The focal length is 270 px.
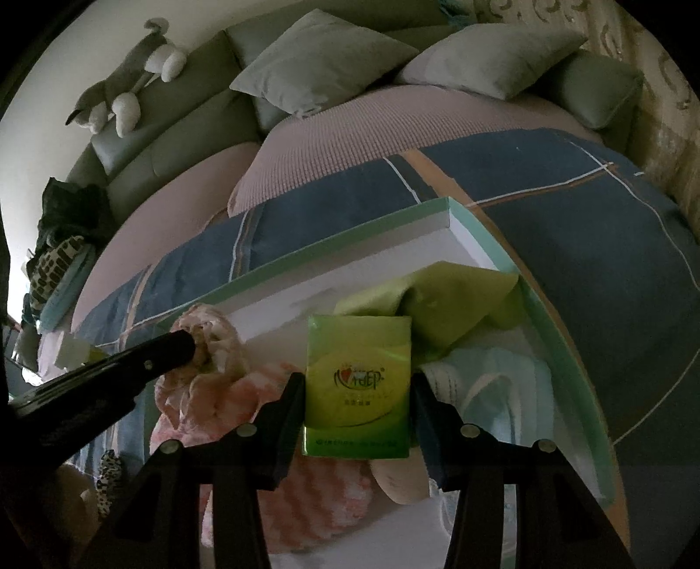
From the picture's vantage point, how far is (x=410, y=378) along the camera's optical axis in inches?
4.28

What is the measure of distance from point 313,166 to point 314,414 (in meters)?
0.372

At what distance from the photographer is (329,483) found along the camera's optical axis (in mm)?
123

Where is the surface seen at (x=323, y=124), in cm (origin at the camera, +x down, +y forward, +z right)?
(-37.1, 44.9, -6.3)

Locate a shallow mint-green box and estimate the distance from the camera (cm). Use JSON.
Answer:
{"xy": [364, 228], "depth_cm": 19.2}

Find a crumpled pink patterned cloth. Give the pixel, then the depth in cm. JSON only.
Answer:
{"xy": [211, 333], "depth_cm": 14.1}

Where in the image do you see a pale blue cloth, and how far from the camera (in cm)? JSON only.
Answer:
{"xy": [495, 377], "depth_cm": 10.7}

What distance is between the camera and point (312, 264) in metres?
0.207

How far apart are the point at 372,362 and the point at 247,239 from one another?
238 millimetres

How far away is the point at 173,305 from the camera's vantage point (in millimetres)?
263

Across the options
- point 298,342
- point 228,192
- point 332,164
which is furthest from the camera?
point 228,192

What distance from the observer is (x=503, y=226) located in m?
0.187

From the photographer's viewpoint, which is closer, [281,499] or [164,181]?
[281,499]

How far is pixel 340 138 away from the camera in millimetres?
390

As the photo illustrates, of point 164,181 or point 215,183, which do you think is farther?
point 164,181

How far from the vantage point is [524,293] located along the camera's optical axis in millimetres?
135

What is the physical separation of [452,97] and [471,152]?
247 mm

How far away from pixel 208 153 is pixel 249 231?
0.686 metres

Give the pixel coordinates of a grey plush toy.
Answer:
[127, 93]

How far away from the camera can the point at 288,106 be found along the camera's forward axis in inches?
21.07

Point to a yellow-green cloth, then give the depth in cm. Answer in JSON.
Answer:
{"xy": [456, 303], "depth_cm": 12.3}

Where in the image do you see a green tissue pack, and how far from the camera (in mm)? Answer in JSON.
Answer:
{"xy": [359, 386], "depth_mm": 108}

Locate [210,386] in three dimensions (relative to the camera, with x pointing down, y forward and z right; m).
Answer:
(0.041, 0.126, -0.077)
